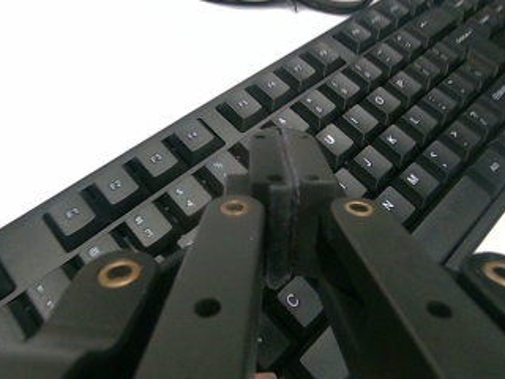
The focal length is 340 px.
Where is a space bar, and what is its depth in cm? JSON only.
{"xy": [441, 231], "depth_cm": 13.9}
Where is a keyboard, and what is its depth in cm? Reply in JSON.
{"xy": [434, 92], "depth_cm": 17.3}
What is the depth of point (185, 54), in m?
0.202
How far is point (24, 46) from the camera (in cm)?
19.5
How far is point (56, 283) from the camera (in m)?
0.114
